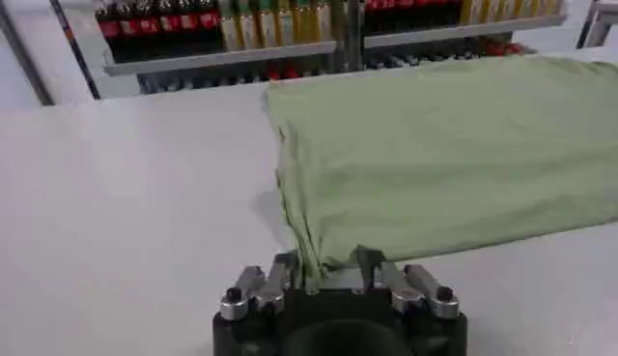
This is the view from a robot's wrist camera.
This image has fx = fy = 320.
The spot at column 247, row 24 farther than the spot at column 136, row 118 by? [cm] About 65.6cm.
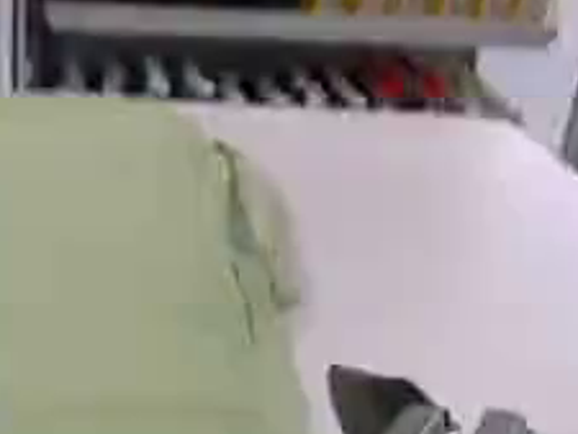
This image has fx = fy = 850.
The spot at column 342, row 24 farther than the spot at column 491, row 273 by? [cm] About 94.9cm.
